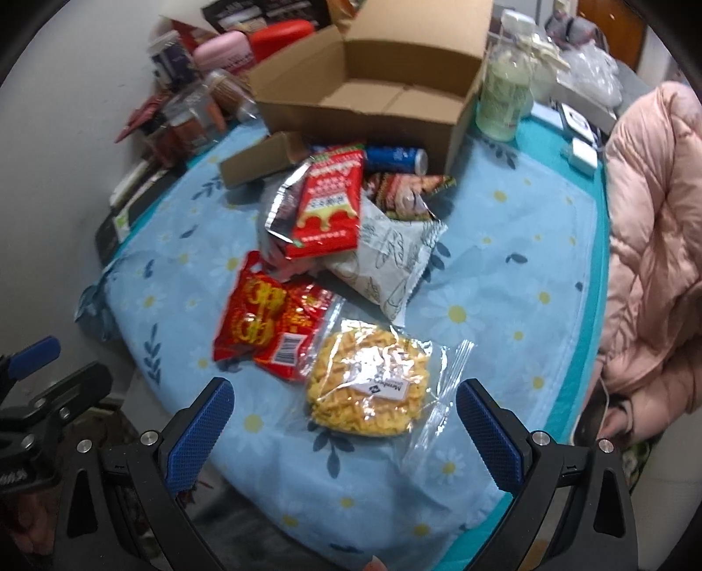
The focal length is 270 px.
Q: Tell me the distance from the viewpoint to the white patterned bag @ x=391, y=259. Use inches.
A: 7.5 inches
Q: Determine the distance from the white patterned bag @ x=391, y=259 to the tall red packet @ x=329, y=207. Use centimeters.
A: 6.8 centimeters
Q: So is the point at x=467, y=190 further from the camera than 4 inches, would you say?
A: yes
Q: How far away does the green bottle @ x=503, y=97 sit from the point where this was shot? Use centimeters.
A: 21.9 centimeters
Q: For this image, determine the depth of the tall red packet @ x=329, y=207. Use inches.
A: 8.3 inches
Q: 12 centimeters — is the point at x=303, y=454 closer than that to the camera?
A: no
